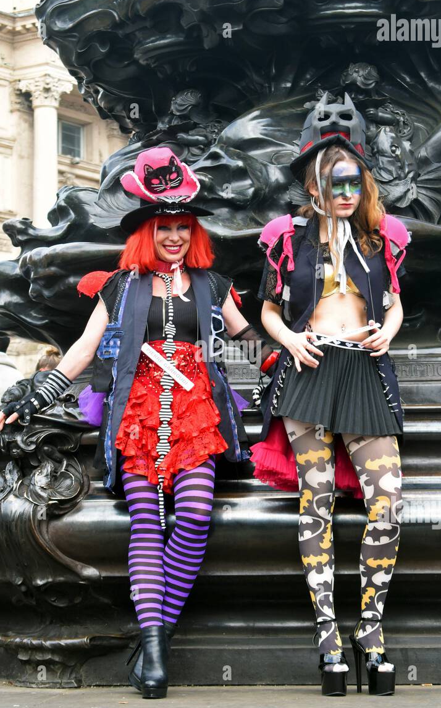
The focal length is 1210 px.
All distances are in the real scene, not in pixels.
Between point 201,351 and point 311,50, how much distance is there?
1.76 m

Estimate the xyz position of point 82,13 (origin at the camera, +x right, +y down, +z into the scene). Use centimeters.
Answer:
(-61, -151, 542)

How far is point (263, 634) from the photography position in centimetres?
422

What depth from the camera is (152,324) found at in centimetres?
424

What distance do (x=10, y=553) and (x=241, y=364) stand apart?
1307 millimetres

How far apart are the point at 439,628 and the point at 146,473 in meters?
1.14

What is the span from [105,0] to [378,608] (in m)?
2.94

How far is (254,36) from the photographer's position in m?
5.19

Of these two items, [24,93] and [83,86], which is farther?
[24,93]

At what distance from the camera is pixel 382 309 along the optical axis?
4.09 meters

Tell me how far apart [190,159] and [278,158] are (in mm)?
426

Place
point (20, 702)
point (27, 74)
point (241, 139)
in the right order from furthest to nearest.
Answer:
point (27, 74) > point (241, 139) > point (20, 702)

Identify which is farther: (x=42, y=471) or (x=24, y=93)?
(x=24, y=93)

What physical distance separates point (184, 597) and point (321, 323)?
103cm

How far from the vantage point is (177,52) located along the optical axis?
5.35 metres

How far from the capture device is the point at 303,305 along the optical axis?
4077 mm

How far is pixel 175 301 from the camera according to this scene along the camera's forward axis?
4.28 meters

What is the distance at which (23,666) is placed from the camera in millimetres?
4449

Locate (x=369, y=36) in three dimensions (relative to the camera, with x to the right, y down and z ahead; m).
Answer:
(0.63, -1.34, 5.14)

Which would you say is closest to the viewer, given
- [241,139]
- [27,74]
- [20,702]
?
[20,702]

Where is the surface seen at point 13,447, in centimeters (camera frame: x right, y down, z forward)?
(-74, 34, 437)

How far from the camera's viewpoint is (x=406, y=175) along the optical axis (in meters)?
5.01

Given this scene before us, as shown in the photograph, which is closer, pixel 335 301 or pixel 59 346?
pixel 335 301
